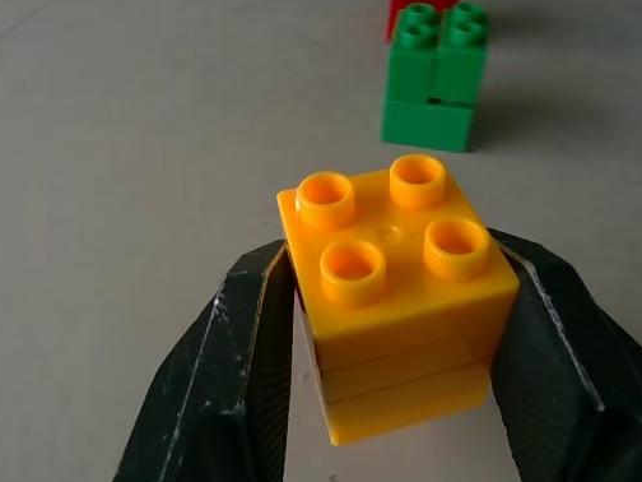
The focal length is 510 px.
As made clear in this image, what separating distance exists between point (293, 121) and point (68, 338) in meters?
0.110

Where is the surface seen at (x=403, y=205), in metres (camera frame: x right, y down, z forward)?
(0.015, -0.006, 0.089)

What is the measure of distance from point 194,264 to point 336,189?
7.3 centimetres

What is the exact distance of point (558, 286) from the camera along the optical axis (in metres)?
0.069

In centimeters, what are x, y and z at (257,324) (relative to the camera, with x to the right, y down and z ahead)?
(-0.9, 1.1, 6.9)

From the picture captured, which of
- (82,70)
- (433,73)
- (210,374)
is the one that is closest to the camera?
(210,374)

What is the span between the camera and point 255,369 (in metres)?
0.065

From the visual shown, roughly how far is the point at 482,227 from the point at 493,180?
0.327 feet

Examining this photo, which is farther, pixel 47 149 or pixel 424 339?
pixel 47 149

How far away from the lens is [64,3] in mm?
276

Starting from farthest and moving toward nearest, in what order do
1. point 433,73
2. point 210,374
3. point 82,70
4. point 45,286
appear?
point 82,70 > point 433,73 > point 45,286 > point 210,374

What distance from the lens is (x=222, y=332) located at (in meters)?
0.068

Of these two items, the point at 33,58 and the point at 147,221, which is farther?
the point at 33,58

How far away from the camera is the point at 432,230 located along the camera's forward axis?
0.258ft

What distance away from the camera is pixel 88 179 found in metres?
0.176

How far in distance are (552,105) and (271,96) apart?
11.4 centimetres

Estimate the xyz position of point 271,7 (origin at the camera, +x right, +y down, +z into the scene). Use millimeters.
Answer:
(-26, -125, 263)

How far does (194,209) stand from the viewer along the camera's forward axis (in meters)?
0.164

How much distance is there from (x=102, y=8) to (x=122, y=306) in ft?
0.669

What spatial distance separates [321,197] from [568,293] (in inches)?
1.71

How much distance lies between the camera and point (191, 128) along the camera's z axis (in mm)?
194

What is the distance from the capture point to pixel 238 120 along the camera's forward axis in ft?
0.645

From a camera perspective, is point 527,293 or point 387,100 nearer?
point 527,293
